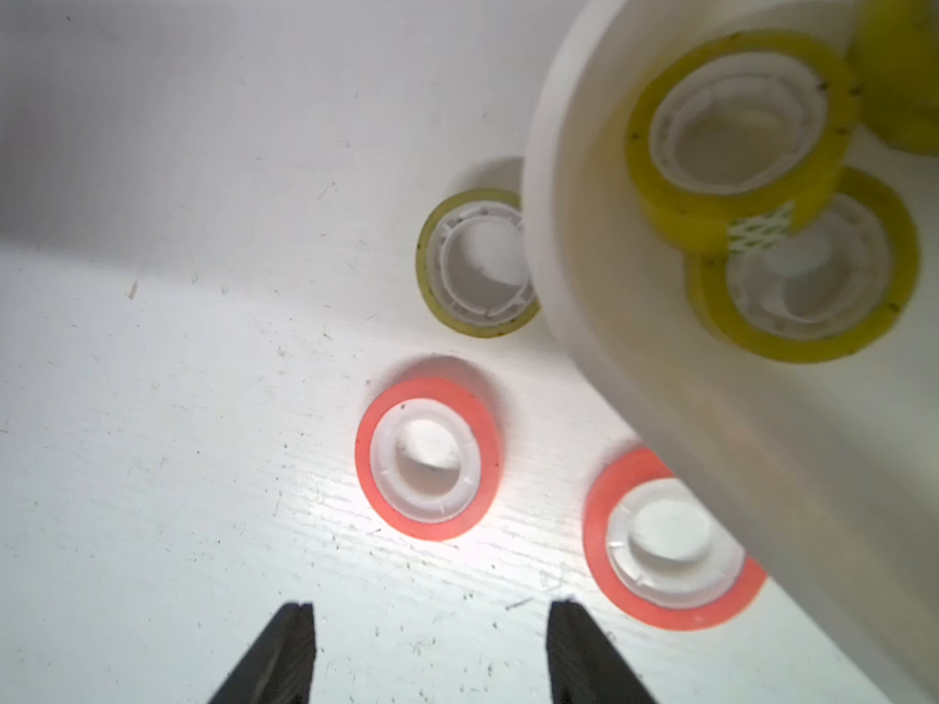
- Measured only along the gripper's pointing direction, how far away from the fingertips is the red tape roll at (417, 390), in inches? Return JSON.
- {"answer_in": 3.3}
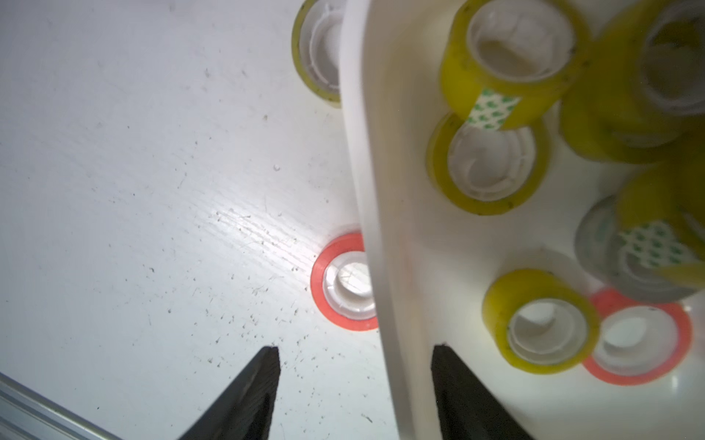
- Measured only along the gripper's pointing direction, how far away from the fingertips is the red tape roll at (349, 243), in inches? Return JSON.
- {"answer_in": 2.2}
